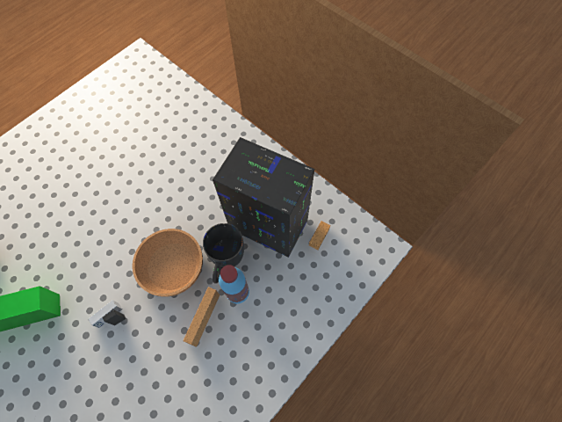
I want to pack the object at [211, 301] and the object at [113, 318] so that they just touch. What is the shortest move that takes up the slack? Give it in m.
0.14
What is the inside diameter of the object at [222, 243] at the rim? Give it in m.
0.08
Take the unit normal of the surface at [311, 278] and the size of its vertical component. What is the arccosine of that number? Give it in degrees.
0
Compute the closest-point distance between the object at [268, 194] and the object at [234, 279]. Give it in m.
0.09
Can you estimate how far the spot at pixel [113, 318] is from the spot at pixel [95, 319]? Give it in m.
0.04
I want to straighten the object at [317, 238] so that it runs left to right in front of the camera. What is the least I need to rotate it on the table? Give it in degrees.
61
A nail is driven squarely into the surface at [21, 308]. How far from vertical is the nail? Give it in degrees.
1
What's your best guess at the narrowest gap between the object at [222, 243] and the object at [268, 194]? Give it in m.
0.01
